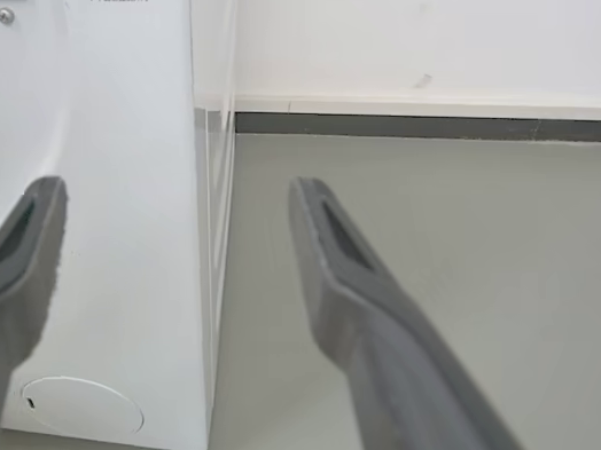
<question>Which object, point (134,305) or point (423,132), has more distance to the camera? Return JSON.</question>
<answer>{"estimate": "point (423,132)"}</answer>
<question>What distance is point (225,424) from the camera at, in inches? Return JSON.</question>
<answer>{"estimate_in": 24.0}</answer>
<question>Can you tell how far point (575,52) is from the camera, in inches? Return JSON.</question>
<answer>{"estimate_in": 36.4}</answer>
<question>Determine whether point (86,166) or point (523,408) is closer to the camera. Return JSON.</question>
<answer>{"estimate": "point (86,166)"}</answer>
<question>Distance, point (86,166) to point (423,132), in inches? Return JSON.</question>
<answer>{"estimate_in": 31.0}</answer>
